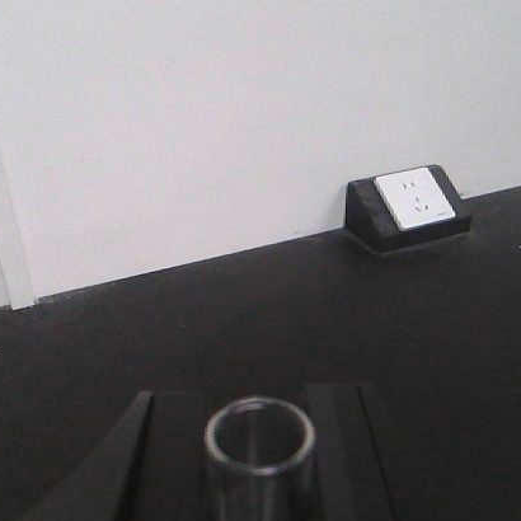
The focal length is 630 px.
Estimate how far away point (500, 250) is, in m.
0.81
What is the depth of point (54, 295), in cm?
73.4
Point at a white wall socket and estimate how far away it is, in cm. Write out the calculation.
Location: (414, 200)
Edge pixels: (399, 171), (428, 223)
Apparent size = √((428 − 399)² + (223 − 171)²) = 60 px
Physical size ≈ 8.4 cm
Distance from the camera = focal length × physical size ÷ apparent size = 630 × 8.4 ÷ 60 = 88.2 cm
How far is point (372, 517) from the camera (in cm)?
8.4
